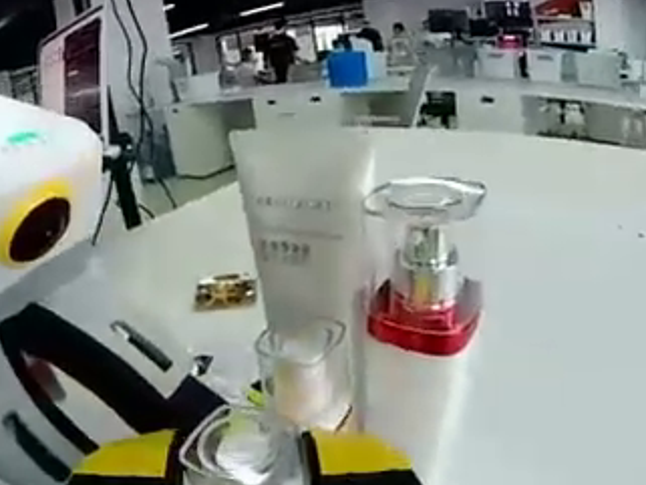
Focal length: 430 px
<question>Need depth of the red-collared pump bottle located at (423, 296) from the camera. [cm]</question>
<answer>13.7 cm</answer>
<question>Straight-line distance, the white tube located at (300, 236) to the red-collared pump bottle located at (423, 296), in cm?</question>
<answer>5.1 cm</answer>
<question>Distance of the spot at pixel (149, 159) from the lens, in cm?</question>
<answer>386.5 cm</answer>
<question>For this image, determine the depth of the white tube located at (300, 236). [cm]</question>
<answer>15.7 cm</answer>
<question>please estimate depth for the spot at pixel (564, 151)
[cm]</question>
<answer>81.7 cm</answer>
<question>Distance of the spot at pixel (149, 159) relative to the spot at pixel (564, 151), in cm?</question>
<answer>382.1 cm</answer>
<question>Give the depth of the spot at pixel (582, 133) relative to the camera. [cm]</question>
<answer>377.5 cm</answer>
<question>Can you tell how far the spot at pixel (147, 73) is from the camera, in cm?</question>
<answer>369.6 cm</answer>
